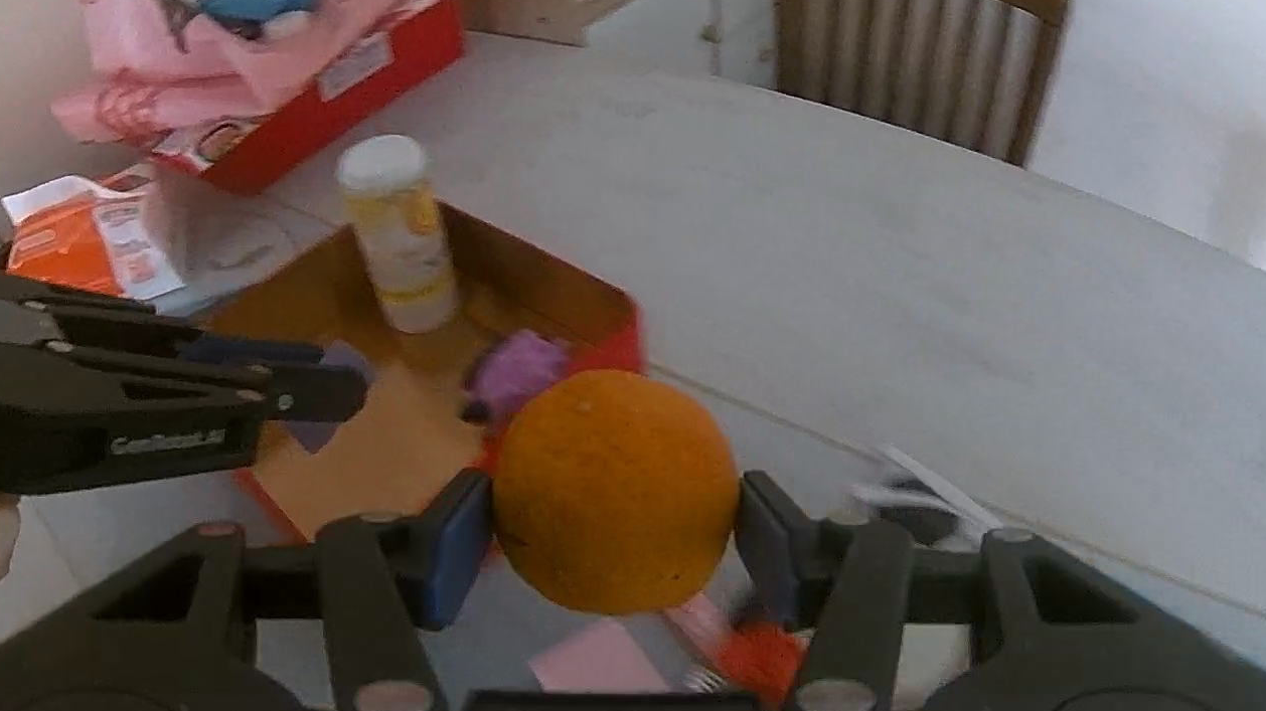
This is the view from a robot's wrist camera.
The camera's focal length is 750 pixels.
With a gradient filter shading the lower part of the frame, which of the white-capped yellow bottle at (383, 184) or the pink sticky note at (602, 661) receives heavier shading?
The pink sticky note
A gripper sweeps horizontally across the image from the left edge to the right edge. Which does it pass first, the pink sticky note or the white-capped yellow bottle at (383, 184)?
The white-capped yellow bottle
If the white-capped yellow bottle at (383, 184) tows the pink sticky note behind it, which way is the pair heading in the image, left or right?
Left
Does a band rising from the image's bottom edge touch the white-capped yellow bottle at (383, 184) before it touches the pink sticky note?
No
